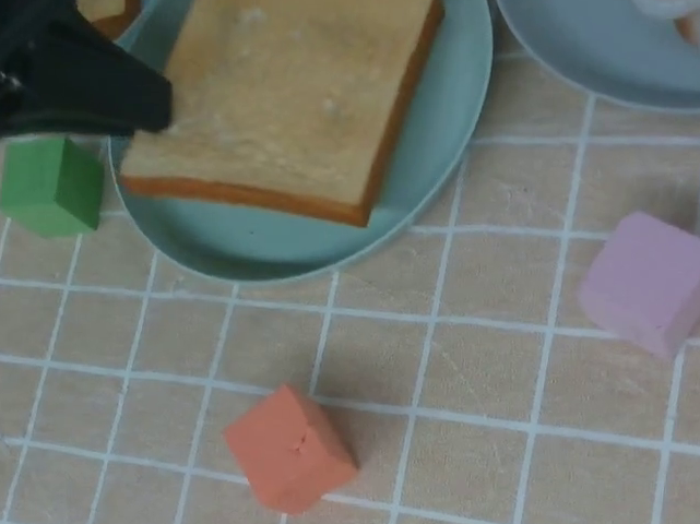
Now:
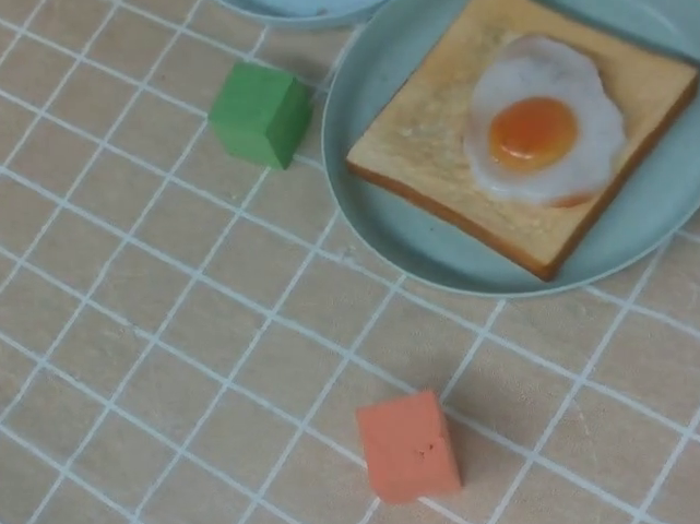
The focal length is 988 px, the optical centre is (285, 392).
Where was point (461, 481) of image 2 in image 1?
[355, 464]
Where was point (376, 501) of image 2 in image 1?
[282, 517]
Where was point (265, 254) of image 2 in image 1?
[102, 319]
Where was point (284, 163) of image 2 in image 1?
[92, 224]
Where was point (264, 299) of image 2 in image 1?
[116, 361]
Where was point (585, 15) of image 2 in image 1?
out of view
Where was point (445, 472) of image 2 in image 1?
[329, 459]
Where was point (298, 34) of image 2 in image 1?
hidden
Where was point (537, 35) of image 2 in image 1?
[274, 11]
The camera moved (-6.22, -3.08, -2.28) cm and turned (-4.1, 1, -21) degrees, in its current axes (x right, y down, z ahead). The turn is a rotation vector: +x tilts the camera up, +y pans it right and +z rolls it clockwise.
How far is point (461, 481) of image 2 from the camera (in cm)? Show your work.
In image 1: (355, 464)
Lens distortion: small
Without the rotation = (355, 464) rotated by (4.1, -1, 21) degrees = (320, 412)
Parallax in x = 320 - 461 = -141 px
Pixels from centre = 320 - 285 = 35 px
Depth = (focal length * move right - pixels from centre * move ahead) / parallax = (988 * (-6.22) - 35 * (-2.28)) / (-141) = (-6145.36 - (-79.8)) / (-141) = -6065.56 / (-141) = 43.0 cm
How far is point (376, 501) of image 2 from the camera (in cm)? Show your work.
In image 1: (282, 517)
Lens distortion: small
Without the rotation = (282, 517) rotated by (4.1, -1, 21) degrees = (234, 435)
Parallax in x = 234 - 376 = -142 px
Pixels from centre = 234 - 285 = -51 px
Depth = (focal length * move right - pixels from centre * move ahead) / parallax = (988 * (-6.22) - (-51) * (-2.28)) / (-142) = (-6145.36 - 116.28) / (-142) = -6261.64 / (-142) = 44.1 cm
